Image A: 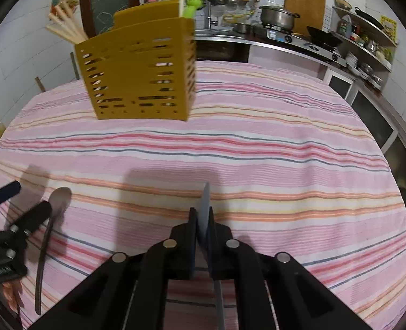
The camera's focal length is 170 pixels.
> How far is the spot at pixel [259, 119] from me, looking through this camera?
20.6 centimeters
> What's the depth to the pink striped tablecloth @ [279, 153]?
16.8 centimeters
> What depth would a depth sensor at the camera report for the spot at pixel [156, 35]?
12.6 centimeters
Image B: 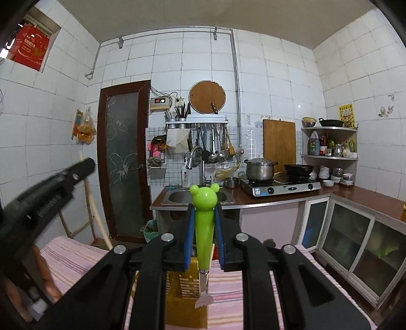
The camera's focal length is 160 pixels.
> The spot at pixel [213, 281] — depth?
35.7 centimeters
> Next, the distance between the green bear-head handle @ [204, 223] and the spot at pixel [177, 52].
188.0 centimeters
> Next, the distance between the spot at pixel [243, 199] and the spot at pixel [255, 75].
135.8 centimeters
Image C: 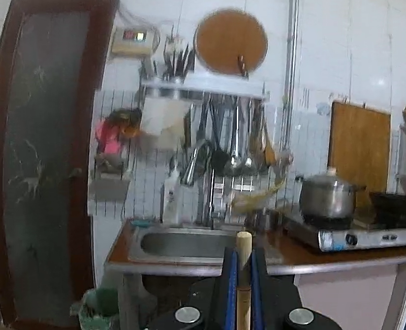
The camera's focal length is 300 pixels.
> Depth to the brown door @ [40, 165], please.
137.1 centimeters
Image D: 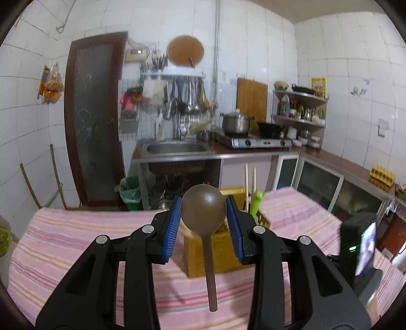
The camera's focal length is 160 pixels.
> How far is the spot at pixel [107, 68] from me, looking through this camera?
109.0 centimeters
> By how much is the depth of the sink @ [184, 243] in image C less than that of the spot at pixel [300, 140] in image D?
62.2 centimeters
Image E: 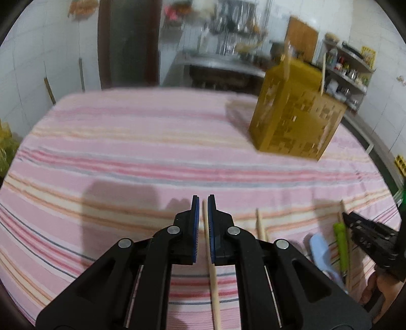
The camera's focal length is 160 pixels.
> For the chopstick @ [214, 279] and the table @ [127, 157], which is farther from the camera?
the table
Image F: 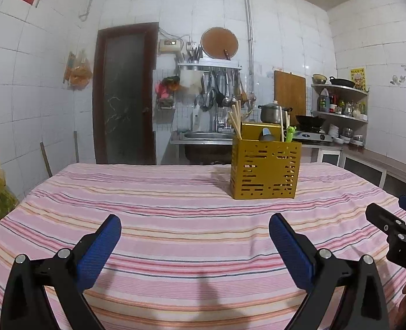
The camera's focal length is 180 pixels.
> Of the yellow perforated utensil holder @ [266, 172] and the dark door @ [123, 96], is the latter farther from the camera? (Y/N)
Y
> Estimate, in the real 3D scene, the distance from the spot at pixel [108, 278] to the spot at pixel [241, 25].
210.1 centimeters
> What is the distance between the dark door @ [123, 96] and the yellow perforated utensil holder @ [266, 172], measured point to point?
160.6 centimeters
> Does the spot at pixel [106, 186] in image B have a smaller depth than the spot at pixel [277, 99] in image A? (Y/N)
N
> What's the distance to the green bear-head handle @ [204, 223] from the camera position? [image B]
11.0 centimeters
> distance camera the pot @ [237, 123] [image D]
124.8 centimeters
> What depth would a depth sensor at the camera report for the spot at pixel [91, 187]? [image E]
16.0 centimeters
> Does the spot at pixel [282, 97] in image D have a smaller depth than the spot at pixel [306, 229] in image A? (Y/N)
N
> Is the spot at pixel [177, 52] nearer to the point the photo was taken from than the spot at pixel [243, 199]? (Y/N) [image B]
N
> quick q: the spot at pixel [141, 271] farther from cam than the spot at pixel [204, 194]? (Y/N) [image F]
N
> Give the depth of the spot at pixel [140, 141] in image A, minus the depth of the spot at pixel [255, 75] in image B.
-130.4 centimeters
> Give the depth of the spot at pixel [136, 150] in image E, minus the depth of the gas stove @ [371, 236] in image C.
-82.7 centimeters
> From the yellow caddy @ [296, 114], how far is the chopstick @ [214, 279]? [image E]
24.3 centimeters
